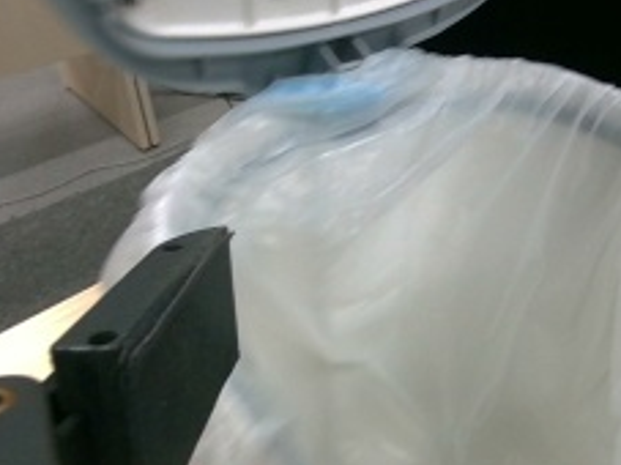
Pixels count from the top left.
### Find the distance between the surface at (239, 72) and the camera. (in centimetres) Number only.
21.0

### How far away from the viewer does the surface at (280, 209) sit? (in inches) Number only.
8.4

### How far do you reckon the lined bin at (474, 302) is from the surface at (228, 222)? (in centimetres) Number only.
12.5

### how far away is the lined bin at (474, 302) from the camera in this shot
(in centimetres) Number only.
26.3

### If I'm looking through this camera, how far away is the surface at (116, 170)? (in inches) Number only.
69.4

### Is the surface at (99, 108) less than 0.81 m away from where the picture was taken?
No.

